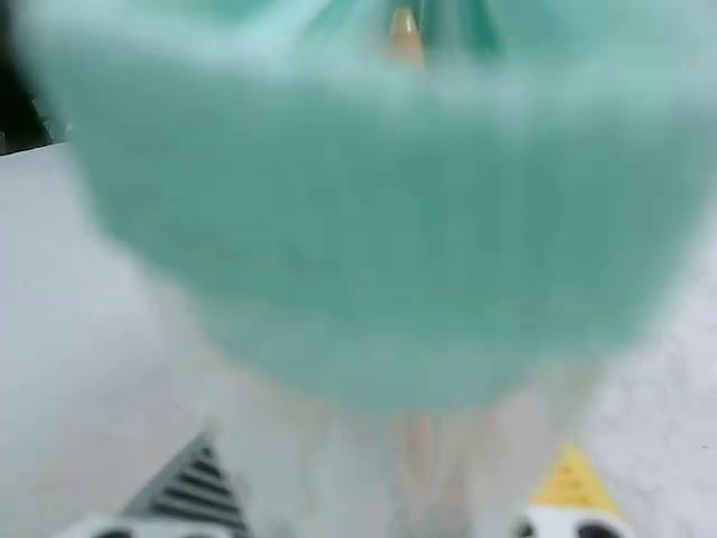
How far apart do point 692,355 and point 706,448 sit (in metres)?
0.052

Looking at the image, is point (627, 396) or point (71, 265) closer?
point (627, 396)

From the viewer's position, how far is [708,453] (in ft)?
0.740

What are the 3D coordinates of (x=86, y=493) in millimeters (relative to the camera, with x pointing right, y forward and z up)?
(-119, 221, -99)

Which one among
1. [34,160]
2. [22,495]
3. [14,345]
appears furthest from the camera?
[34,160]

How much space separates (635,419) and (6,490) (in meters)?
0.288

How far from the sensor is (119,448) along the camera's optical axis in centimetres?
23.5

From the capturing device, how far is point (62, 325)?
28.6 cm

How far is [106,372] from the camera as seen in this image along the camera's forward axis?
0.264 metres

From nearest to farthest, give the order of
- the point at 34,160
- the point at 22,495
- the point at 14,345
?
the point at 22,495
the point at 14,345
the point at 34,160

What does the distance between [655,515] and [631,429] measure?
38 mm

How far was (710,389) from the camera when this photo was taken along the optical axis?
0.812ft

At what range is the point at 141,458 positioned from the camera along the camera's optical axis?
0.232 metres

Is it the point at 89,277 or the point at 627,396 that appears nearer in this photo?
the point at 627,396

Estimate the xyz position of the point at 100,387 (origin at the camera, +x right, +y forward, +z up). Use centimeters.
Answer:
(-13.1, 25.8, -6.1)

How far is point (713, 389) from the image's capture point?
0.247 m

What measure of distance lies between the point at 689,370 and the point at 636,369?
0.026 m

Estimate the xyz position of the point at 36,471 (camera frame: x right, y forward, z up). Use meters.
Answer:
(-0.146, 0.229, -0.092)

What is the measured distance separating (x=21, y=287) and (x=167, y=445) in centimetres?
15.2

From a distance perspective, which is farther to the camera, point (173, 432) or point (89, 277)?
point (89, 277)

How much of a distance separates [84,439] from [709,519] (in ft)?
0.906

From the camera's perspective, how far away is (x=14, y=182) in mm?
380

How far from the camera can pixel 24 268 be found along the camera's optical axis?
318 mm
